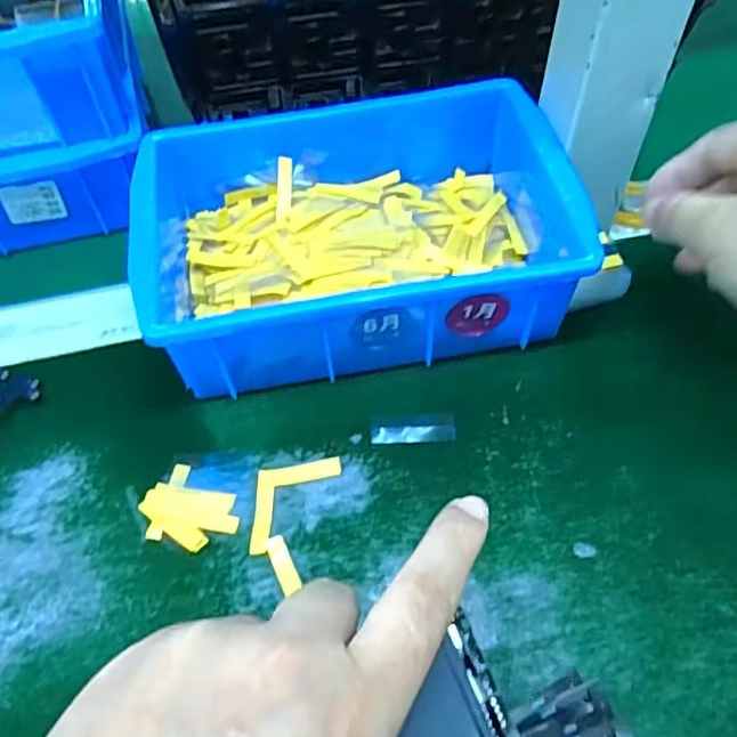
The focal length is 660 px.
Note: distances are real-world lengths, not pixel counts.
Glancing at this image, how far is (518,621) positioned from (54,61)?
0.318 m

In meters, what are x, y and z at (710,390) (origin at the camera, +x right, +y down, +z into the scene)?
(0.160, 0.010, 0.309)

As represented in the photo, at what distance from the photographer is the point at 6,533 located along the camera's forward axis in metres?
0.283

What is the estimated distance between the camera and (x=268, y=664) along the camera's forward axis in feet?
0.475

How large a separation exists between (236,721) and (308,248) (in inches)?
9.57

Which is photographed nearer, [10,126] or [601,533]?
[601,533]

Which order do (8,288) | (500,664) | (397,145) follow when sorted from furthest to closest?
1. (8,288)
2. (397,145)
3. (500,664)

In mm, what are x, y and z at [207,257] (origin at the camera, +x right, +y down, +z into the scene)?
(-84, -58, 345)

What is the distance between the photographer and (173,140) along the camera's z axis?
0.340m

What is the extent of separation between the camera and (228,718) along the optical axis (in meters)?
0.135

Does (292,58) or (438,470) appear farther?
(292,58)

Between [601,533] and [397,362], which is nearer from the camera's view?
[601,533]

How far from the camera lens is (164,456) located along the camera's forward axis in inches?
11.91

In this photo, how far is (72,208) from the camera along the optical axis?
373 mm

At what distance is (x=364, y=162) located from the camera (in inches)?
14.64

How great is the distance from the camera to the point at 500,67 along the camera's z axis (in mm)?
399

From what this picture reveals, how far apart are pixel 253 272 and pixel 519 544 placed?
0.590 feet

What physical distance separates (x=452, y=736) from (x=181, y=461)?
0.178 meters

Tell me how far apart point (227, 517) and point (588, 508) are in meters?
0.153

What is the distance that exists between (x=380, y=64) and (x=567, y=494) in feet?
0.817

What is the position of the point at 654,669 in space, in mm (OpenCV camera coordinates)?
(105, 110, 243)

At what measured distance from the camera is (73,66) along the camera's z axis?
1.014 ft

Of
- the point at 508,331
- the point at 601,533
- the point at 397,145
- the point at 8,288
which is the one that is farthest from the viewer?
the point at 8,288
